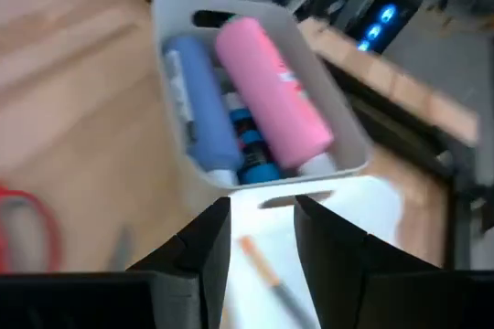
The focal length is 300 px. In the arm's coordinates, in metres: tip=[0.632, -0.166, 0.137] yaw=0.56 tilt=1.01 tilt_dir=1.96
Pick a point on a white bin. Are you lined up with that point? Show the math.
White bin: pixel (347, 128)
Spot straight below the gripper: (207, 293)
Error right in the picture ≈ 0.092 m
Error up in the picture ≈ 0.113 m
Picture right, in the arm's axes = (cos(yaw), sin(yaw)) = (cos(0.56), sin(0.56)) = (0.847, 0.531)
Picture up, in the arm's axes = (-sin(yaw), cos(yaw)) = (-0.531, 0.847)
Move = error right × picture right + error up × picture up = 0.092 × (0.847, 0.531) + 0.113 × (-0.531, 0.847) = (0.018, 0.145) m
Target = tip + move = (0.632, -0.166) + (0.018, 0.145) = (0.650, -0.021) m
Length of the move = √(0.018² + 0.145²) = 0.146 m
Lined up (within 0.02 m)? 0.146 ≥ 0.02, so no
